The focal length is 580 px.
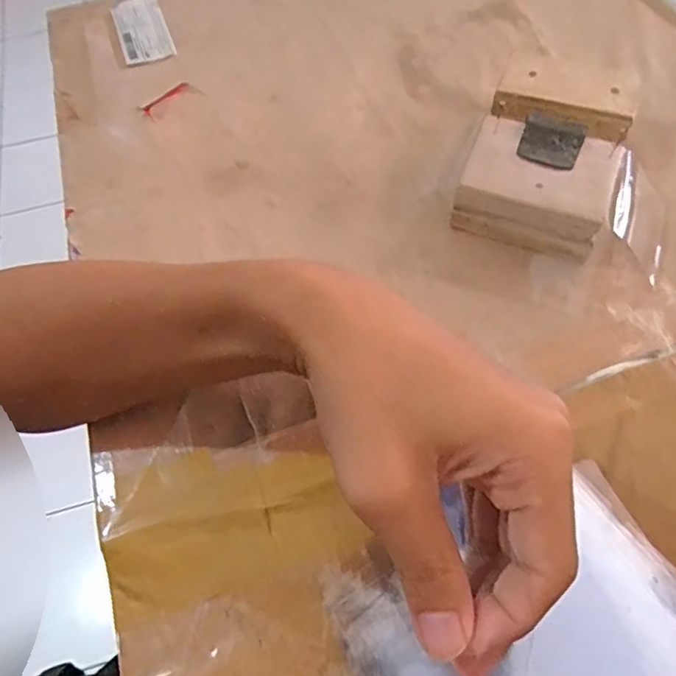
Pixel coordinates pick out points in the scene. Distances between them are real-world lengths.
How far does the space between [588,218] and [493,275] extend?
0.184ft

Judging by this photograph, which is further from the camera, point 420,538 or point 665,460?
point 665,460

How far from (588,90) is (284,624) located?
13.47 inches

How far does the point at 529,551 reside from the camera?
0.174 metres

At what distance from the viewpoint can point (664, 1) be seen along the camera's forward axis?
488 mm

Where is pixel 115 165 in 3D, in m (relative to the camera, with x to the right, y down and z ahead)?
(-0.155, -0.120, 0.402)

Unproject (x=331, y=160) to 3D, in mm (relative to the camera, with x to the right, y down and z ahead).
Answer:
(-5, -123, 403)

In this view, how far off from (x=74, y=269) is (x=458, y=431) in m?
0.184

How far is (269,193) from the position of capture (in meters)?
0.391

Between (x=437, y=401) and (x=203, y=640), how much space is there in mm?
148

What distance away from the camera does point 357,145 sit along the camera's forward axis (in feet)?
1.327

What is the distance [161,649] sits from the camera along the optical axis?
0.784 feet

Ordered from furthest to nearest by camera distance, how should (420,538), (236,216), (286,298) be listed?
(236,216) → (286,298) → (420,538)

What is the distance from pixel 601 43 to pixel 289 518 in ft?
1.398

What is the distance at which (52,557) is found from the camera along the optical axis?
1.795ft

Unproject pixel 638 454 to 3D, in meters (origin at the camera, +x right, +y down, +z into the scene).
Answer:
(0.138, 0.054, 0.266)

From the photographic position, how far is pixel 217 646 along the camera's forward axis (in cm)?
23.8

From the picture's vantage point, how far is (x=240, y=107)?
1.453 feet

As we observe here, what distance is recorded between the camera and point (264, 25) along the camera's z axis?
0.525 meters

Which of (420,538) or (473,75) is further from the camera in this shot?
(473,75)

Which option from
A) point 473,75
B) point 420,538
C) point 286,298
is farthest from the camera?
point 473,75

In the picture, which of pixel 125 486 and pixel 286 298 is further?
pixel 125 486

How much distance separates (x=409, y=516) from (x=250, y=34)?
1.580ft
